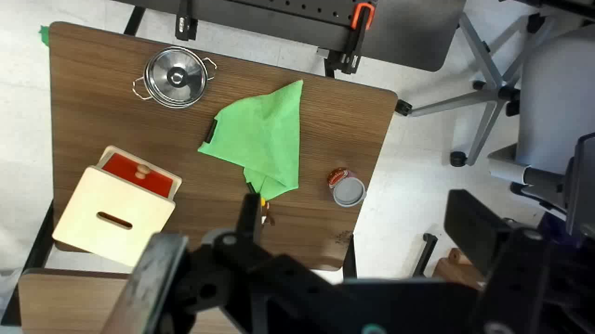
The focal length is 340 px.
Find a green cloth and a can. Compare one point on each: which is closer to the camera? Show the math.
Green cloth: at (262, 134), depth ≈ 62.3 cm
Can: at (348, 191), depth ≈ 68.7 cm
Compare the depths: 62.3 < 68.7
Answer: green cloth
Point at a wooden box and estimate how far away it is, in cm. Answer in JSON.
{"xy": [116, 208], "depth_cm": 56.2}
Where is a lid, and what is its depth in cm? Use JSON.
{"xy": [168, 82], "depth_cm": 56.0}
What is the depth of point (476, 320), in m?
0.074
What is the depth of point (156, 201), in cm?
57.2
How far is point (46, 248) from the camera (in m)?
0.794
